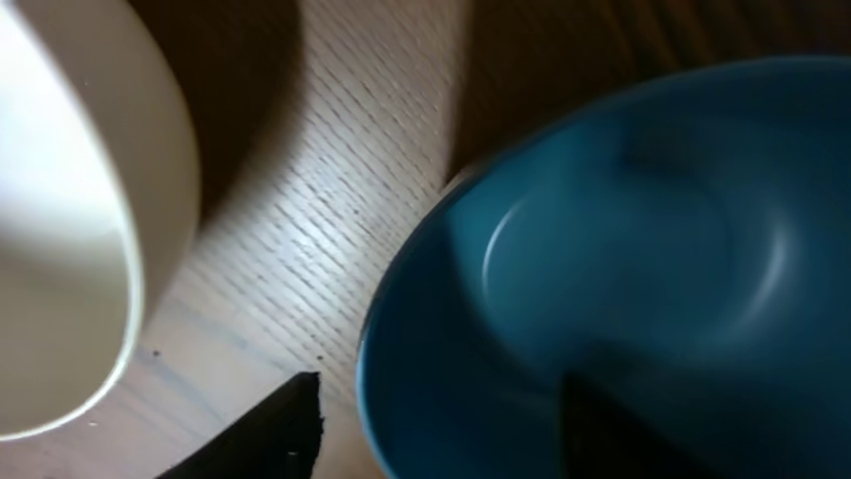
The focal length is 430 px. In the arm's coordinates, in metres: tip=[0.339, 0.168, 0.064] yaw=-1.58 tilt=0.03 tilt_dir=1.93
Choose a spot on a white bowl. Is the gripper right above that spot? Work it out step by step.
White bowl: at (75, 278)
Going straight down, the gripper lands at: (431, 269)
Error right in the image ≈ -0.147 m
Error up in the image ≈ -0.021 m
Image right, in the arm's axes = (cos(yaw), sin(yaw)) = (cos(-1.58), sin(-1.58)) = (-0.009, -1.000)
Image up, in the arm's axes = (-sin(yaw), cos(yaw)) = (1.000, -0.009)
Move = error right × image right + error up × image up = -0.147 × (-0.009, -1.000) + (-0.021) × (1.000, -0.009) = (-0.020, 0.147) m
Target = tip + move = (0.339, 0.168) + (-0.020, 0.147) = (0.319, 0.315) m
Distance to move = √((-0.020)² + 0.147²) = 0.148 m
Lined up (within 0.02 m)? 0.148 ≥ 0.02, so no
